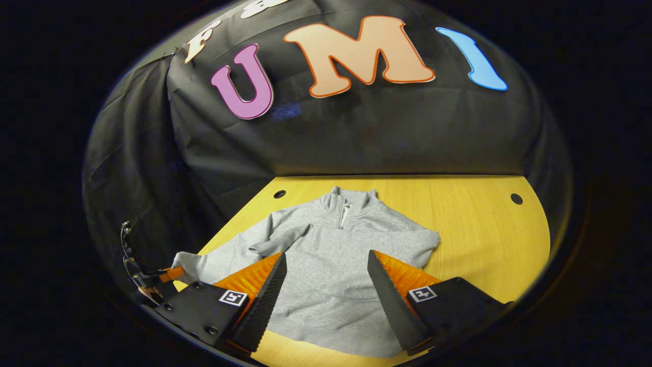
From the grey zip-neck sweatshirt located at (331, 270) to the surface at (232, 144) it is 71 centimeters.
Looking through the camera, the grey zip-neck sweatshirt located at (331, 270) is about 29 centimeters away.
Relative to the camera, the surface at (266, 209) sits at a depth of 59 centimeters.
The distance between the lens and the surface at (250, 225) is 52 centimeters.
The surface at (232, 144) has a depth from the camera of 65 centimeters.
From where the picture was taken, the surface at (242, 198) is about 84 centimeters away.
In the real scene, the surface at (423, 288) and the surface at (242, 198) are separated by 95 centimeters, point to point.
